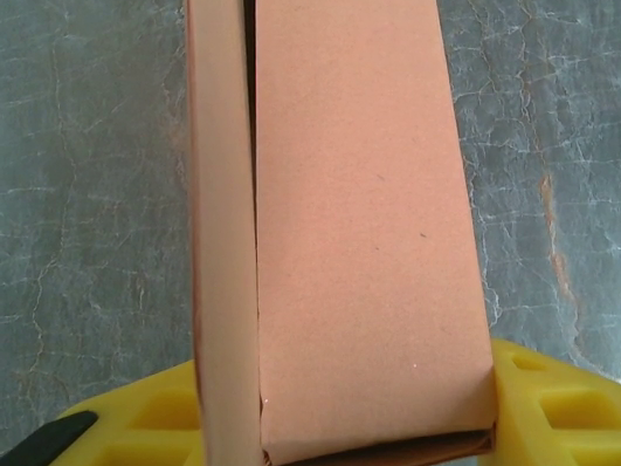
[INFO] Vertical direction from the gripper axis to the paper box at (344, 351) in wrist view: up
[INFO] the paper box lateral offset from jaws (centimeters; positive means right): -0.5
[INFO] distance camera to the paper box (centimeters): 7.3
